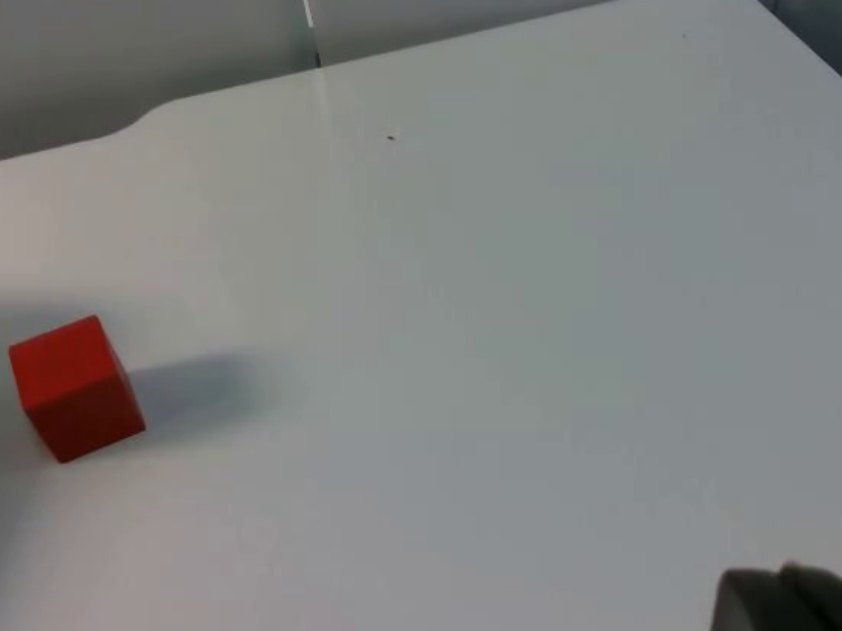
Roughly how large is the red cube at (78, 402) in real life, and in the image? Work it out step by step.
Physical span: about 6.7 cm
Edge pixels: (50, 331), (97, 447)
Span in the image = sqrt((97 - 50)^2 + (447 - 331)^2) = 125 px
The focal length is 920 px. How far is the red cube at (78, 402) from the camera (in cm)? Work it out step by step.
Distance = focal length * physical span / span in the image = 920 * 6.7 / 125 = 49.3 cm
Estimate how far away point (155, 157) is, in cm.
69.3
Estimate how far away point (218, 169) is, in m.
0.678
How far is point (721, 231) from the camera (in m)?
0.588
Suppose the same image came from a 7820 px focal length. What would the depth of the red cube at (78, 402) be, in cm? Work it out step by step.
Distance = focal length * physical span / span in the image = 7820 * 6.7 / 125 = 419.2 cm
